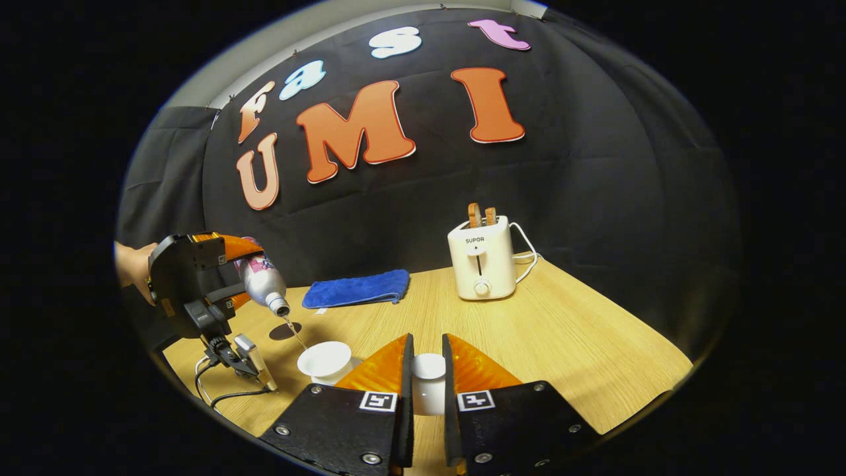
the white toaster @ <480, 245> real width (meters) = 0.122
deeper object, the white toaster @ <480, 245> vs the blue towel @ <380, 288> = blue towel
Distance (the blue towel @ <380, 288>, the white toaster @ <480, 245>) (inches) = 12.4
